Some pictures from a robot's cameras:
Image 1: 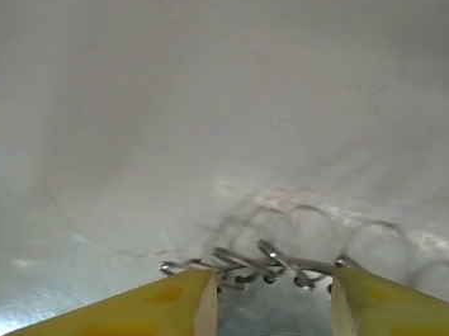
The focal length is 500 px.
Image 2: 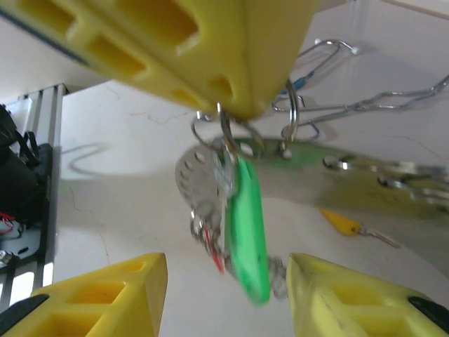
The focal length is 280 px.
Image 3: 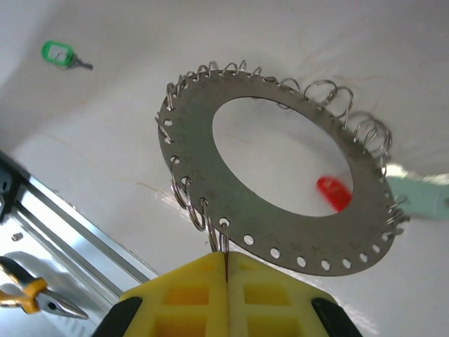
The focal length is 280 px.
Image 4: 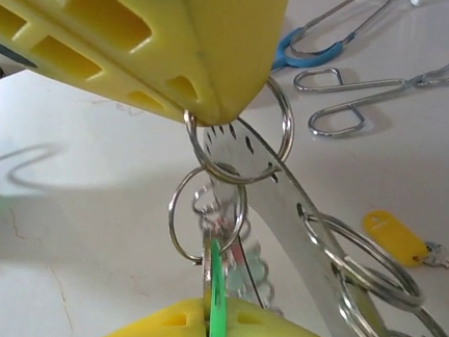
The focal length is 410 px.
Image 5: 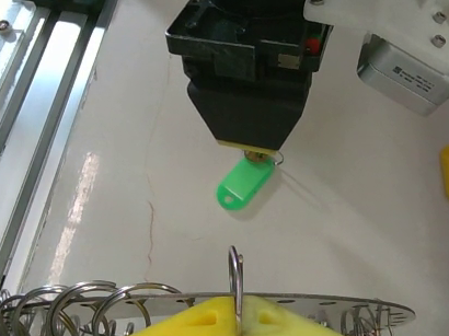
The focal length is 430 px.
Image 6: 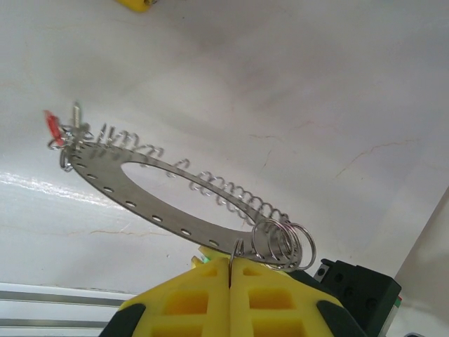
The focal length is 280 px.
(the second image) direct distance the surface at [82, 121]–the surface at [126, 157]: 13.8 cm
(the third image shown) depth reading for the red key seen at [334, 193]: 19.1 cm
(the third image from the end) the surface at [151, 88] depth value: 6.3 cm
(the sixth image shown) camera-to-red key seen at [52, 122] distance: 22.2 cm
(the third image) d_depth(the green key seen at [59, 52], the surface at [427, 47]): 11.7 cm
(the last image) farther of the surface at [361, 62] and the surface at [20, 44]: the surface at [361, 62]
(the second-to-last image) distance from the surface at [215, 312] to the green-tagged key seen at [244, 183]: 19.8 cm
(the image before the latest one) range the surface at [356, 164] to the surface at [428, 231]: 6.5 cm
